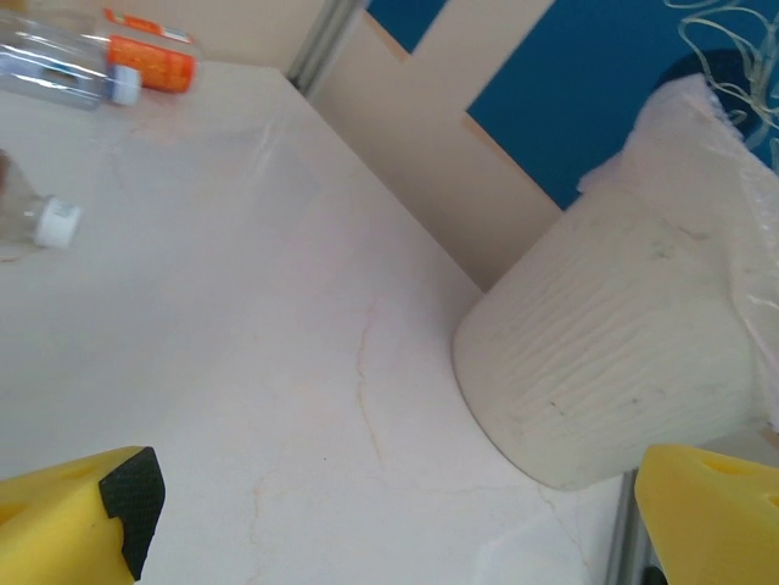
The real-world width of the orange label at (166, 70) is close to 4 cm.
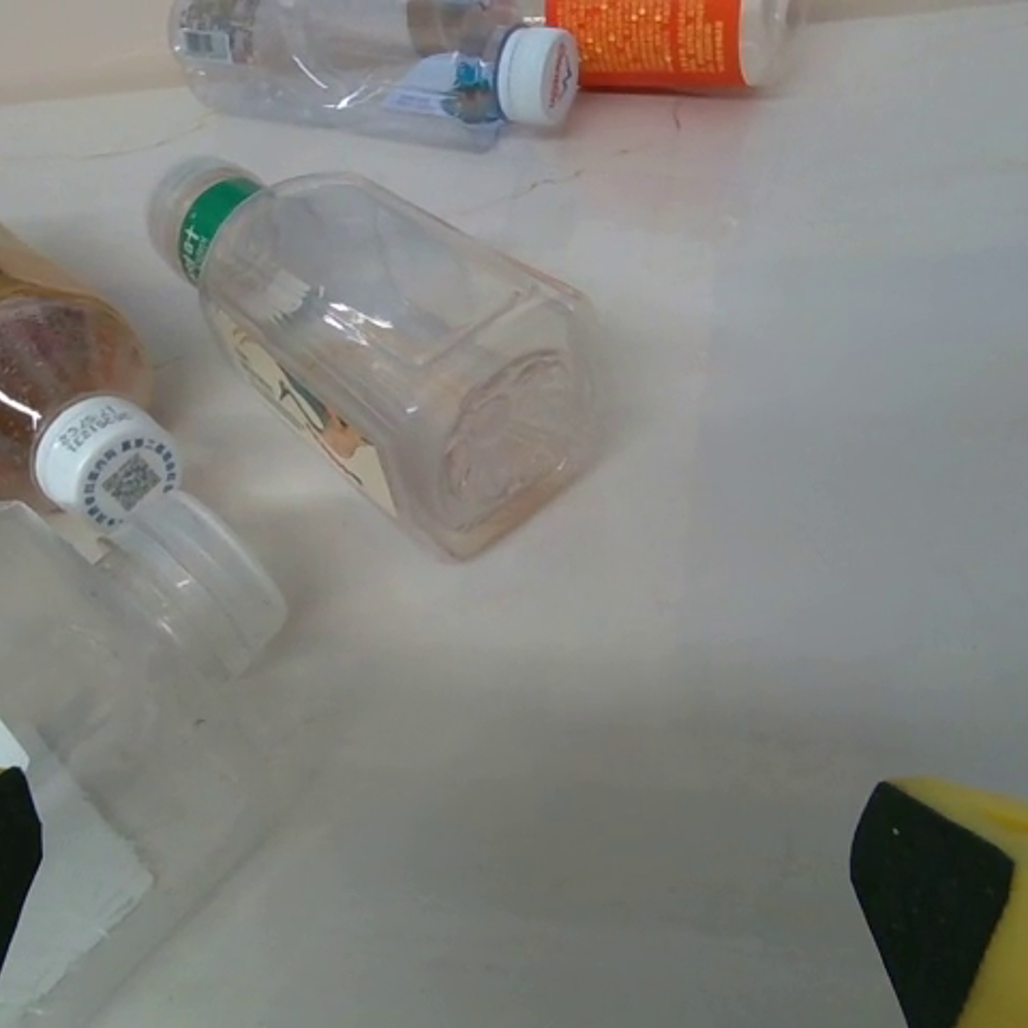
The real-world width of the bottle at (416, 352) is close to 6 cm.
